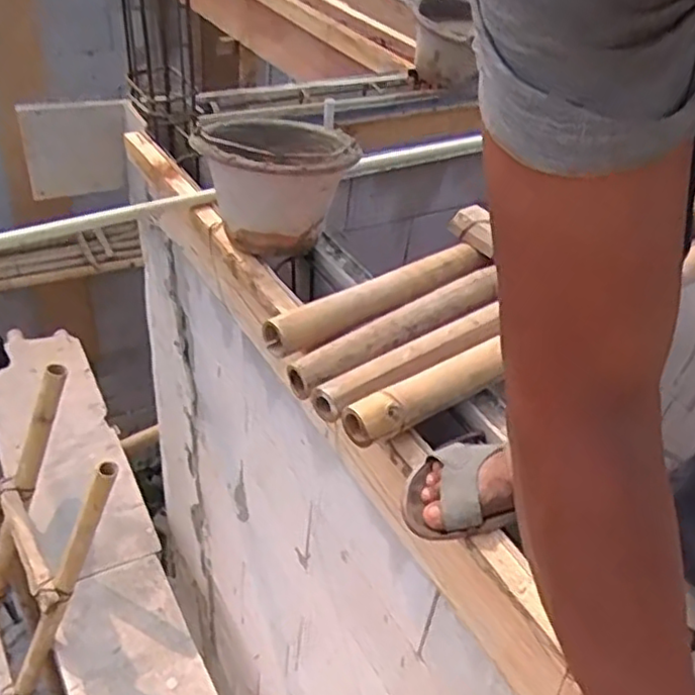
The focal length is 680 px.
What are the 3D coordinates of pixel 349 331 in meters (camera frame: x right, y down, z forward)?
(0.002, -0.021, 0.905)

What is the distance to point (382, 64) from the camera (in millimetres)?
2014

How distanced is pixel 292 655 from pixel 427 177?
53.48 inches

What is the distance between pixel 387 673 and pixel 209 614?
1.41 metres

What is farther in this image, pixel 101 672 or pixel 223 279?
pixel 101 672

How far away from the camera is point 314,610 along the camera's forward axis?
1.44 meters

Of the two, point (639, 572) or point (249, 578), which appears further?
point (249, 578)

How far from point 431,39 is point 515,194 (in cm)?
159.9

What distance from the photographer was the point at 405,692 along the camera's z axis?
43.60 inches

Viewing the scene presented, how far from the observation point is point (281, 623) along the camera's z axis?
166.0cm

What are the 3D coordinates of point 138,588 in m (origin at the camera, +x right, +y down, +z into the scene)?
(-0.677, 0.782, 2.209)

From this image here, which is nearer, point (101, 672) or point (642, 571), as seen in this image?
point (642, 571)

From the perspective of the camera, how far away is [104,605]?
2.14 m

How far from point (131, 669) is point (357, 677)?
101.4cm

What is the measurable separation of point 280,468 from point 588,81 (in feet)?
3.83

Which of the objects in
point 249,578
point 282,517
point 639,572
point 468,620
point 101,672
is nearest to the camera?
point 639,572

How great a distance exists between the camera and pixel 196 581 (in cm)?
243.3

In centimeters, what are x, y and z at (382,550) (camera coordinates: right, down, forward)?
(5.3, 30.7, 103.1)

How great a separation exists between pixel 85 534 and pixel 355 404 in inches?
50.18

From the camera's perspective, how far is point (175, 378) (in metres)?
1.74

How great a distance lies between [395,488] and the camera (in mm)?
918

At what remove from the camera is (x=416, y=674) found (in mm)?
1046

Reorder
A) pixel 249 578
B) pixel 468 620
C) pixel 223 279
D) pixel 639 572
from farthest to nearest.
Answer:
pixel 249 578 > pixel 223 279 > pixel 468 620 > pixel 639 572
